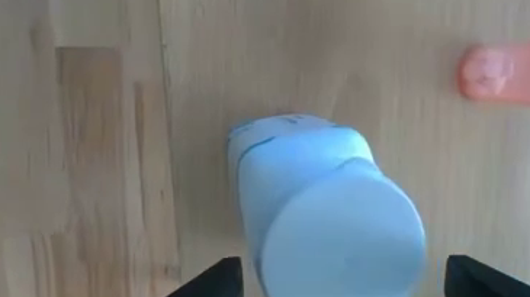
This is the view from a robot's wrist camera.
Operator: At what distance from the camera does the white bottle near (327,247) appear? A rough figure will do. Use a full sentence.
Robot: The scene depth at the white bottle near (327,247) is 0.10 meters.
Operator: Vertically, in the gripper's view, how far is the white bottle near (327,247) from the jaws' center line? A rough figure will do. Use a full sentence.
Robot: In the gripper frame, the white bottle near (327,247)'s up/down displacement from the approach line is 0.01 meters up.
